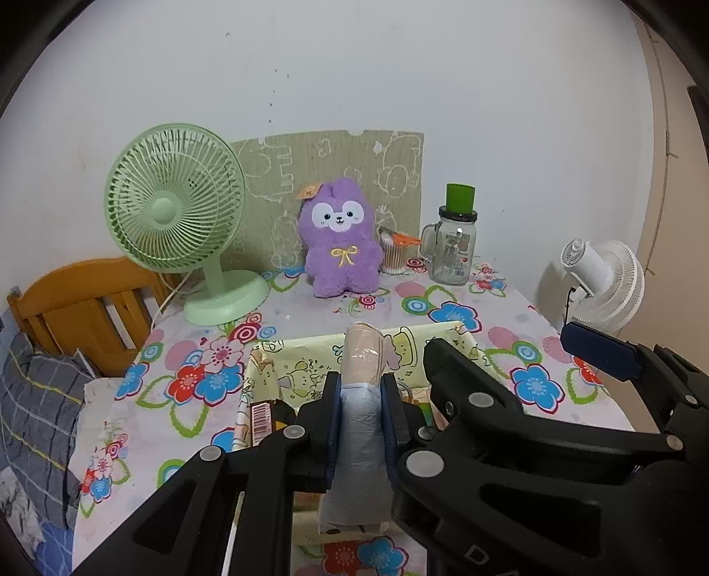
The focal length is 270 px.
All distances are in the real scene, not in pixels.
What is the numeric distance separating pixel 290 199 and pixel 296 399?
401mm

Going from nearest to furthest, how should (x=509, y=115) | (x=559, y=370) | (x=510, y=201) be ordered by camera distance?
(x=559, y=370) < (x=509, y=115) < (x=510, y=201)

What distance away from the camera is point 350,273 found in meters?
0.452

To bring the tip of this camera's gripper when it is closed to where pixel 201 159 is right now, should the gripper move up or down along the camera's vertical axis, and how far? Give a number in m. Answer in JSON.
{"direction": "up", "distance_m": 0.217}

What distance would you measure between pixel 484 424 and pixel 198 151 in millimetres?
368

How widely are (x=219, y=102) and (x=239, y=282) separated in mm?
367

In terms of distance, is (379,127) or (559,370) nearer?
(559,370)

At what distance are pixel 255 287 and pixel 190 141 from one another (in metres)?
0.289

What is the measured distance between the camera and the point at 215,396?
11.47 inches

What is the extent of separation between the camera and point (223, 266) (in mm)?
552

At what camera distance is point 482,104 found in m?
0.424

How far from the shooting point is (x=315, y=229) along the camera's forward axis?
44.9cm

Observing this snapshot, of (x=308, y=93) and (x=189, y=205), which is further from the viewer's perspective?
(x=308, y=93)

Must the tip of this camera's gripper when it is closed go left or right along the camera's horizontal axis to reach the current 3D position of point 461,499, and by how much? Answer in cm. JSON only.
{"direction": "right", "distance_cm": 2.0}

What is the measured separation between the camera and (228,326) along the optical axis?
40.9 centimetres

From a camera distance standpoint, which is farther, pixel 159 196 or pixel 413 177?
pixel 413 177

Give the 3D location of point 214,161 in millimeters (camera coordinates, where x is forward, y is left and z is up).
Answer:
(265, 175, 182)

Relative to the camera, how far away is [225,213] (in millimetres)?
313

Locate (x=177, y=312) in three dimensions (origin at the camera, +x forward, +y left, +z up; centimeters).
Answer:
(44.7, 34.7, -0.5)

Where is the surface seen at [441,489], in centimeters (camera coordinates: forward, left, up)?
(4.2, -1.6, -3.4)

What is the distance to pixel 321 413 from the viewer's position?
0.275ft

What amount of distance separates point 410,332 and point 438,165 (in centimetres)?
43.5

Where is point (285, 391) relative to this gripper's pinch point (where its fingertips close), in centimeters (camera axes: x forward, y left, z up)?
(12.2, 7.0, -4.6)

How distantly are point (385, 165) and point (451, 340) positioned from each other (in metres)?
0.401

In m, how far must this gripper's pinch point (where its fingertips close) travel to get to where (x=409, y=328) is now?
0.121

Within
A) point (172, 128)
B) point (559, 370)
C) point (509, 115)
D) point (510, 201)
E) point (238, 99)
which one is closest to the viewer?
point (172, 128)

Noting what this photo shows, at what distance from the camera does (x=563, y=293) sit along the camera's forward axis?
2.503 feet
